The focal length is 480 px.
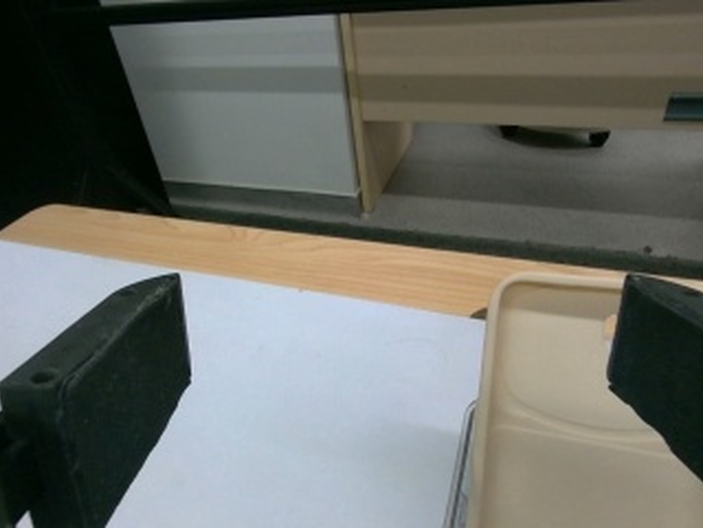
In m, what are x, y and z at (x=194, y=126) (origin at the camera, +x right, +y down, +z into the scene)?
(-0.534, -0.467, 1.621)

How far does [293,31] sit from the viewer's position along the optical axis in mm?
1298

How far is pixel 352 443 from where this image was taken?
0.26 meters

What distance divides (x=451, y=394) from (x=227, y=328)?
0.533 ft

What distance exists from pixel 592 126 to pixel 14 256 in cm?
125.6

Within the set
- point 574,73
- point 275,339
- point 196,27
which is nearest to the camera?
point 275,339

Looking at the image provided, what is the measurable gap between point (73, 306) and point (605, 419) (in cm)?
37.7

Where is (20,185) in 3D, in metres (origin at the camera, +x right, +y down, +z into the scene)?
(-0.909, -0.215, 1.306)

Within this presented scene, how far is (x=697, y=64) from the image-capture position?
1.04m

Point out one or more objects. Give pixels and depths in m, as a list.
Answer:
- case [572,441]: 0.172 m

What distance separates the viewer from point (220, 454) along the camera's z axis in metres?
0.26

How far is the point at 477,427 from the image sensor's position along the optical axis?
0.577 feet

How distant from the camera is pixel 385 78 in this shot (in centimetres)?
132.2

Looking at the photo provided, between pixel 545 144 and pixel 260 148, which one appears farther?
pixel 545 144

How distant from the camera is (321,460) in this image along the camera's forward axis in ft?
0.83

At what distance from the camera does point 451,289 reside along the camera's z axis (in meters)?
0.38

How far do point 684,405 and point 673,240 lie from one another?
1537mm
